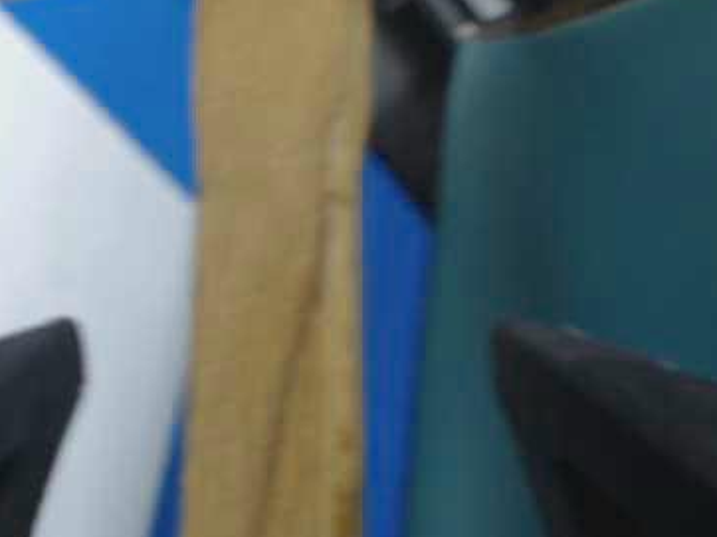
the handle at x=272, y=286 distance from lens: 12.8 cm
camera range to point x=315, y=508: 11.4 cm
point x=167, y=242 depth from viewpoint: 51.8 cm
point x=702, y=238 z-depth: 50.6 cm
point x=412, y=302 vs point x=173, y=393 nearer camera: point x=173, y=393
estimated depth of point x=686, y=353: 49.1 cm
